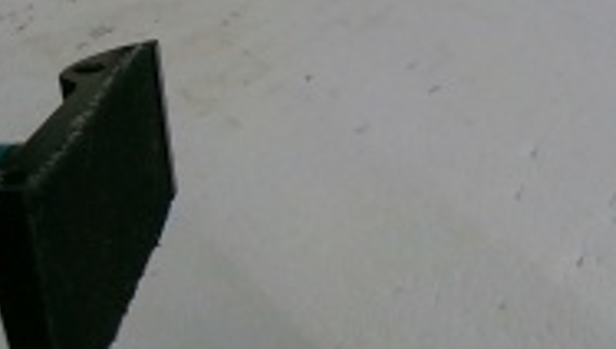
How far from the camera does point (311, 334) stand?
18.5 centimetres

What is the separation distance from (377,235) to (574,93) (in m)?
0.095

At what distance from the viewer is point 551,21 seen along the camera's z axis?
0.893 feet

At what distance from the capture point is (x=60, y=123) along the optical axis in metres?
0.088

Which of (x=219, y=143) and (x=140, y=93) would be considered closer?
(x=140, y=93)

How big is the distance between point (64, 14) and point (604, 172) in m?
0.207

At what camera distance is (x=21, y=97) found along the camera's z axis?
24.9 cm

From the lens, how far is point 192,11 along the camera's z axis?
0.281 meters

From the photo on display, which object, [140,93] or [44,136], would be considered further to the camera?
[140,93]

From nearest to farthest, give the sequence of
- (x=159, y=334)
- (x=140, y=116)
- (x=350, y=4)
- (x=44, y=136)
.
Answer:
(x=44, y=136)
(x=140, y=116)
(x=159, y=334)
(x=350, y=4)

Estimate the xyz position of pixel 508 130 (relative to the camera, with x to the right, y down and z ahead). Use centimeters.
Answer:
(6.7, -1.5, 23.2)

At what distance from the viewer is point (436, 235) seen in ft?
0.669

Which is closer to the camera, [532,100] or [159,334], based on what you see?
[159,334]

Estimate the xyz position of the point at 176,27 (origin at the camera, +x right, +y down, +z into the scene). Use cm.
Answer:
(-5.0, -5.6, 27.4)

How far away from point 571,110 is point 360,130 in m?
0.073

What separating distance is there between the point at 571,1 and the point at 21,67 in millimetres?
212

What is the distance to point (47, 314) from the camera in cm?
7.7

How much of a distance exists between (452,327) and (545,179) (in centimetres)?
6.2

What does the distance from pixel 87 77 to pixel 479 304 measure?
12.5 centimetres

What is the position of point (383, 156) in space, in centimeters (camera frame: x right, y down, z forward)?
(2.4, -0.6, 22.6)

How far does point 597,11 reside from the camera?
0.276 meters

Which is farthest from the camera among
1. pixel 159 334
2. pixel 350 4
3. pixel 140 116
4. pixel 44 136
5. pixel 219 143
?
pixel 350 4

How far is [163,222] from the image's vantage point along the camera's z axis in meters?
0.119
